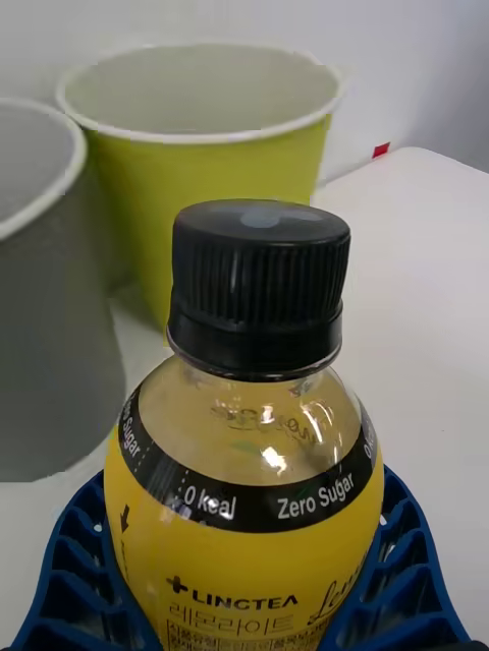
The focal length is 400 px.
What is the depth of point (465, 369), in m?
0.40
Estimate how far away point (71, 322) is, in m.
0.25
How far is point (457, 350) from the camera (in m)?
0.41
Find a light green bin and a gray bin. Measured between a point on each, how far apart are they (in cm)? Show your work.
Light green bin: pixel (204, 154), depth ~ 23.4 cm
Gray bin: pixel (42, 306), depth ~ 21.5 cm
Difference in the image plane ~ 12.5 cm
Depth difference = 23.4 - 21.5 = 1.9 cm
Total distance = sqrt(difference in the image plane**2 + depth difference**2) = sqrt(12.5**2 + 1.9**2) = 12.6 cm
